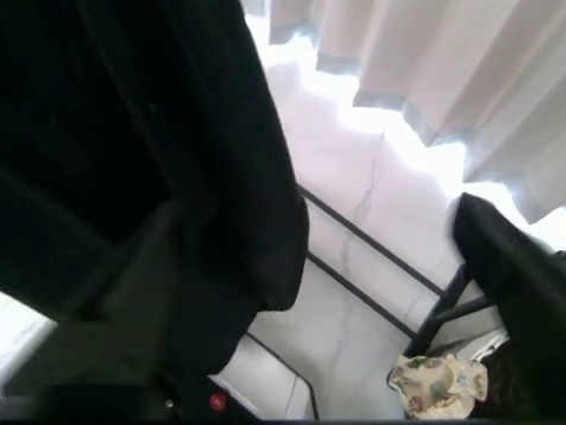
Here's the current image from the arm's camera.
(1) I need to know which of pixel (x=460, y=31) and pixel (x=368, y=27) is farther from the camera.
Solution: Pixel (x=368, y=27)
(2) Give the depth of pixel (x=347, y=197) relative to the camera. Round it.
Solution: 113cm
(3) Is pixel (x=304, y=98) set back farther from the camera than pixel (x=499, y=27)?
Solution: Yes
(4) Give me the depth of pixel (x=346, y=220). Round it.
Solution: 110cm
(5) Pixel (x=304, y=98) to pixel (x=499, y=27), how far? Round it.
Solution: 58cm
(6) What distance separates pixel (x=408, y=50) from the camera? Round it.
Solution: 116cm
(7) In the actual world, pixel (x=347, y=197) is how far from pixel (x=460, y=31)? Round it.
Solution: 55cm
